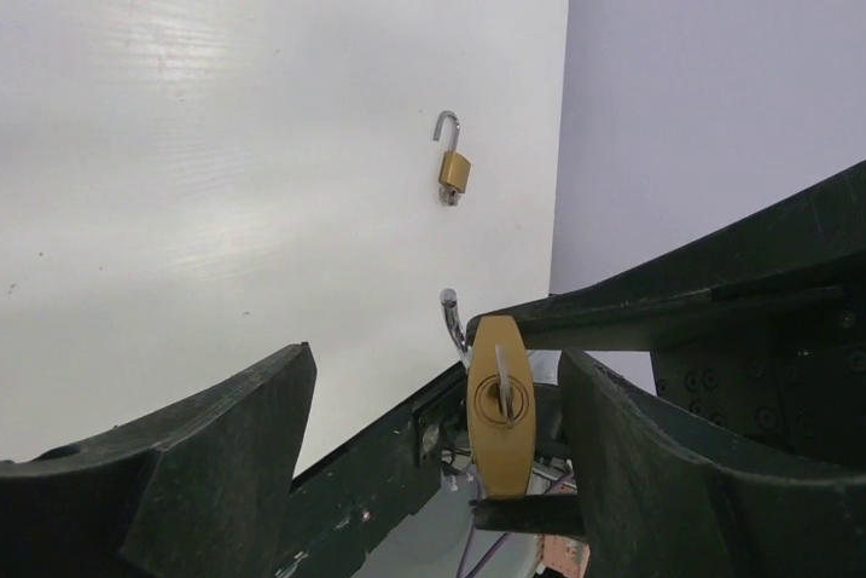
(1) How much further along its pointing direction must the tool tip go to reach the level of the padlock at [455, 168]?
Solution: ~32.9 centimeters.
